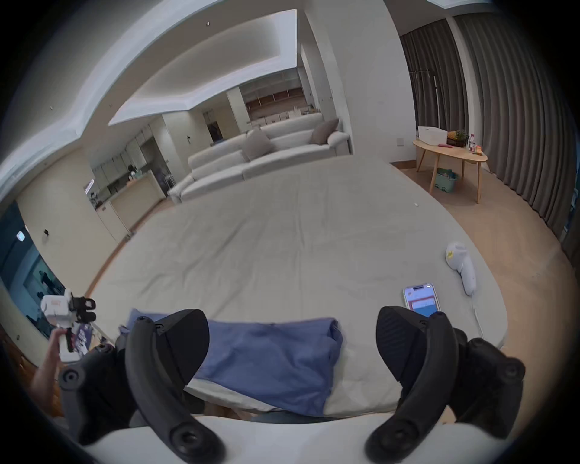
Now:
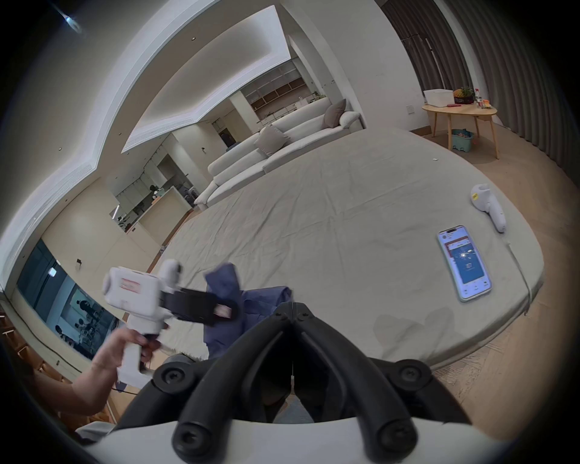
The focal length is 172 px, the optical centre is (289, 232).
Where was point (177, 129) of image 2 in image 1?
[167, 113]
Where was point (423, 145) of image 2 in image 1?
[407, 186]
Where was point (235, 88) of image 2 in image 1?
[234, 83]
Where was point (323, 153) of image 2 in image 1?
[304, 173]
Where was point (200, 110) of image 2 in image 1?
[195, 98]
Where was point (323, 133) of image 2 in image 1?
[308, 149]
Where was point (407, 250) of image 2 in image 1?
[369, 301]
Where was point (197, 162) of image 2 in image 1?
[179, 150]
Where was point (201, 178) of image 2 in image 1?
[180, 168]
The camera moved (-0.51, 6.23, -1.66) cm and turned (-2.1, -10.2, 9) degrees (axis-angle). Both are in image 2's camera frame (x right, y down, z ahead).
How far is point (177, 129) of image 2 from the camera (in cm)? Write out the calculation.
In image 1: (167, 113)
Lens distortion: too large to triangulate
Depth ~ 392.0 cm
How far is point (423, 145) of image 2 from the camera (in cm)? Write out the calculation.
In image 1: (407, 186)
Lens distortion: too large to triangulate
Depth ~ 48.1 cm
